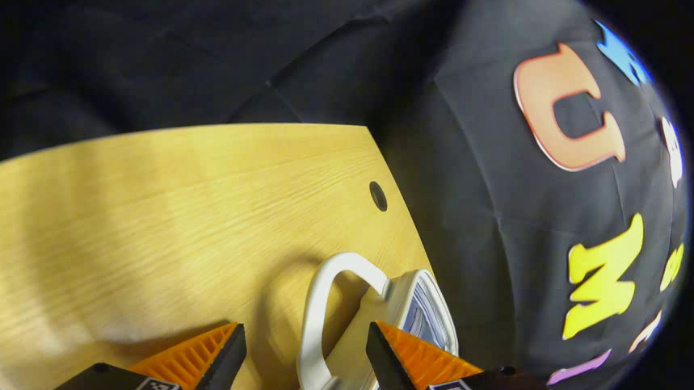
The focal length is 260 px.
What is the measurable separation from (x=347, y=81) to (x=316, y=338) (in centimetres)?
59.8

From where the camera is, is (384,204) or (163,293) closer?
(163,293)

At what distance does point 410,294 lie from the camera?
0.642ft

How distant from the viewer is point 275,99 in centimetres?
63.7

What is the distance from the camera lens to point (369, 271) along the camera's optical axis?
0.638 ft

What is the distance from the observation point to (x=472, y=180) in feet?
1.709

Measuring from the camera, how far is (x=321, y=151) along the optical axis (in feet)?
1.093

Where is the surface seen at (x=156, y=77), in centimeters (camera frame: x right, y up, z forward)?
(-43.0, 33.7, 43.0)

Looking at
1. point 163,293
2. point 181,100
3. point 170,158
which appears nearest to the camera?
point 163,293

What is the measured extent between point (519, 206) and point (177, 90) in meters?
0.862

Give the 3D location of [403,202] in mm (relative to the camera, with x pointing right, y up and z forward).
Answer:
(127, -17, 571)

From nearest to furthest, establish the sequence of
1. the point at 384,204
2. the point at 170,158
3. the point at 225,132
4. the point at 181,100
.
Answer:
1. the point at 170,158
2. the point at 225,132
3. the point at 384,204
4. the point at 181,100

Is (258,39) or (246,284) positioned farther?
(258,39)

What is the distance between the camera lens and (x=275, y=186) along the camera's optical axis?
0.724 ft

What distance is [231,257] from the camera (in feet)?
0.487

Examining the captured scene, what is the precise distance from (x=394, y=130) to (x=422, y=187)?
15.8 centimetres

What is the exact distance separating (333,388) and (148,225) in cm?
15.5

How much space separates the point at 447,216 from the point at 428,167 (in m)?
0.133

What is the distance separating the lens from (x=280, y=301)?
16.6 cm

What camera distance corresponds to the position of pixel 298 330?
0.166 metres

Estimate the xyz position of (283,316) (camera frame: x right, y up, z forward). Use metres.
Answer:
(-0.044, -0.097, 0.161)

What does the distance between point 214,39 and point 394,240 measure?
1.962 feet

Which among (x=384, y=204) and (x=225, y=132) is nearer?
(x=225, y=132)
